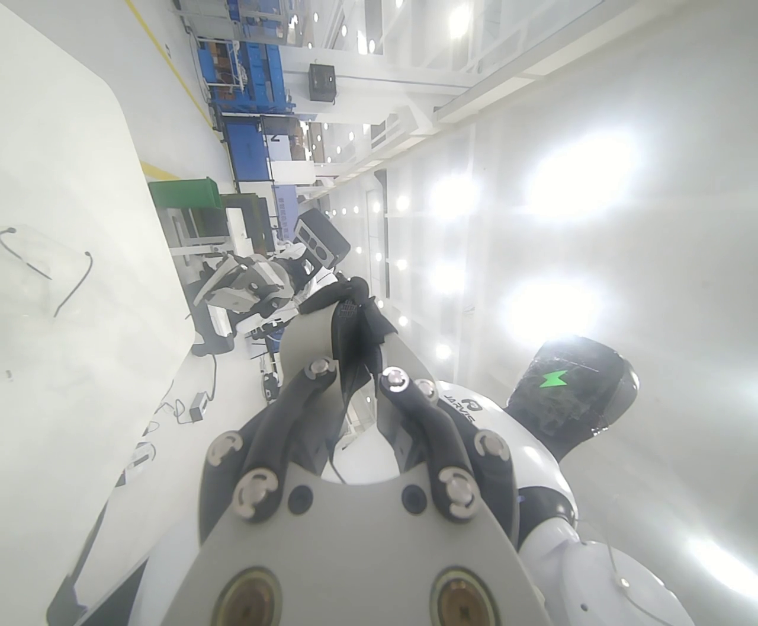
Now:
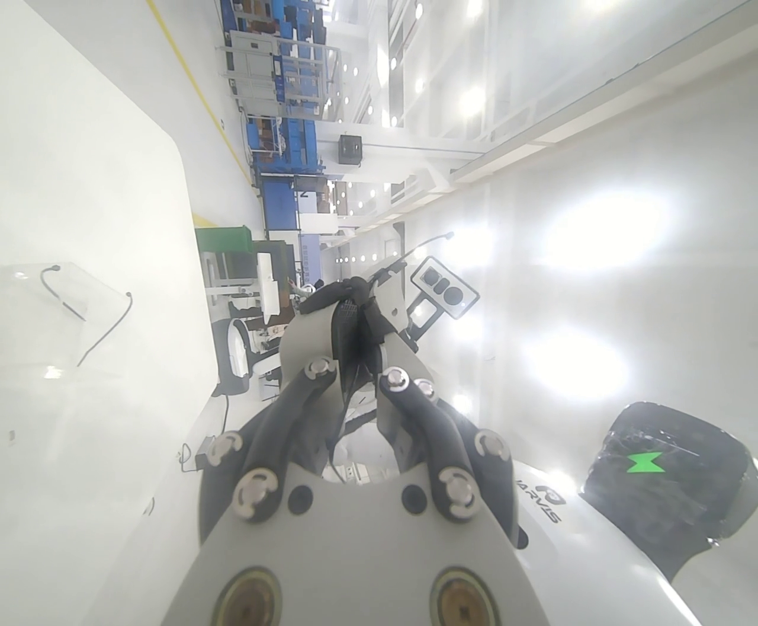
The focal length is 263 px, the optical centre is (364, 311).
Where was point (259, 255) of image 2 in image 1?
[229, 210]
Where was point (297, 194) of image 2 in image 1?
[267, 138]
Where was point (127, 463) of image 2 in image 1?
[116, 401]
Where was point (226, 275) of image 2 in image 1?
[196, 233]
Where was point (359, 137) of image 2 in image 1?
[331, 67]
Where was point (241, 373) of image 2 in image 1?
[225, 333]
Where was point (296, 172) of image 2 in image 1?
[263, 111]
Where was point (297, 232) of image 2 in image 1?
[270, 183]
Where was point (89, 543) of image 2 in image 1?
[94, 457]
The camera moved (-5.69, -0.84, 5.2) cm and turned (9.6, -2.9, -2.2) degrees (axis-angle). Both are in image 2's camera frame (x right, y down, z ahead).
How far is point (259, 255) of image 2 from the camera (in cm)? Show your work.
Same point in image 1: (229, 210)
Lens distortion: small
Corrected for the turn = (229, 210) rotated by (-9.6, 2.9, 2.2) degrees = (254, 255)
Parallax in x = 254 - 259 = -5 px, too small to triangulate
Estimated depth ≈ 232.9 cm
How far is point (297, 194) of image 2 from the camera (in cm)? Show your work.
Same point in image 1: (267, 138)
Lens distortion: small
Corrected for the turn = (267, 138) rotated by (-9.6, 2.9, 2.2) degrees = (295, 195)
Parallax in x = 295 - 297 = -2 px, too small to triangulate
Estimated depth ≈ 638.9 cm
